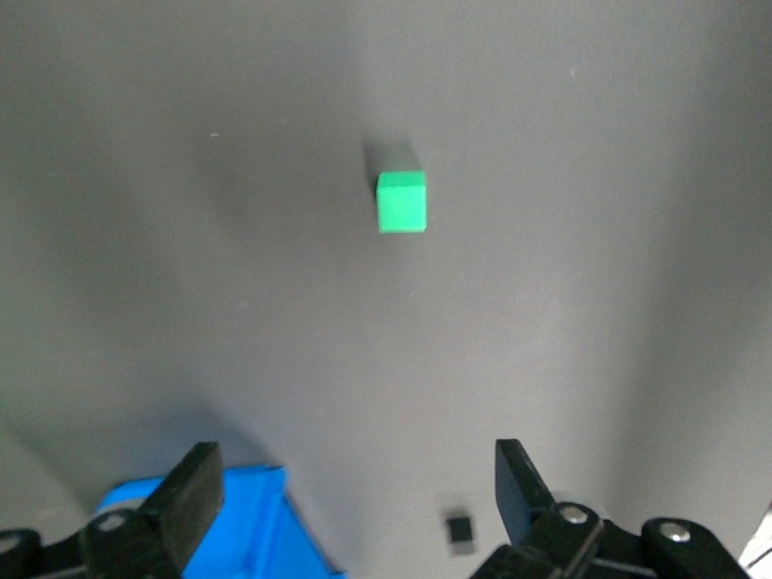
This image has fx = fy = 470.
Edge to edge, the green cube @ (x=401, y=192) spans 3.7 cm.
